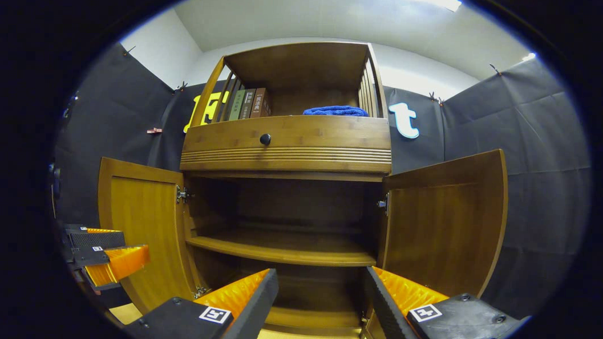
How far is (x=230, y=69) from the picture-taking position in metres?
0.642

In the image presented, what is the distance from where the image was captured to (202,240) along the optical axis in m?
0.446

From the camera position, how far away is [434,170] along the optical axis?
0.196 metres

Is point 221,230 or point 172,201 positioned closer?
point 172,201

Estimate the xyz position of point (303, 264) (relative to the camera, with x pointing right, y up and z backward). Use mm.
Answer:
(-1, -250, -376)

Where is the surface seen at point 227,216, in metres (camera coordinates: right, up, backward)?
(-0.311, -0.210, -0.689)

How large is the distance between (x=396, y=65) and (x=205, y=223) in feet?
5.766

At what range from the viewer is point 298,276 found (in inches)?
27.43

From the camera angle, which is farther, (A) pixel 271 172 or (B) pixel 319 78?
(B) pixel 319 78

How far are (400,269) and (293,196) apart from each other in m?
0.573

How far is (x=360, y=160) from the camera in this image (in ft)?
1.250

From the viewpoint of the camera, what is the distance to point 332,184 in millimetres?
771

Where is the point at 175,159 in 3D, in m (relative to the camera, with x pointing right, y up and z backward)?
(-0.763, 0.092, -0.921)

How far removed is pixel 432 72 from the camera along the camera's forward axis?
115.2cm

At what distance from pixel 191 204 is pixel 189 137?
0.739 ft

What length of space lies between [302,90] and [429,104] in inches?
37.58

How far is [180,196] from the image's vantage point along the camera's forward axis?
1.408ft

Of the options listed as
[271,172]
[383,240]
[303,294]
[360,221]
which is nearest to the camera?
[383,240]

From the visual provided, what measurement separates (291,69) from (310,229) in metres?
0.794

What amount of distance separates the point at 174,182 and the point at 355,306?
0.750m

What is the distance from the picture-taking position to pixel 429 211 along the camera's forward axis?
0.202 m

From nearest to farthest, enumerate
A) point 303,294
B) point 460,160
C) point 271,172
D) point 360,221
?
point 460,160 → point 271,172 → point 303,294 → point 360,221

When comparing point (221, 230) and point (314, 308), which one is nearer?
point (314, 308)
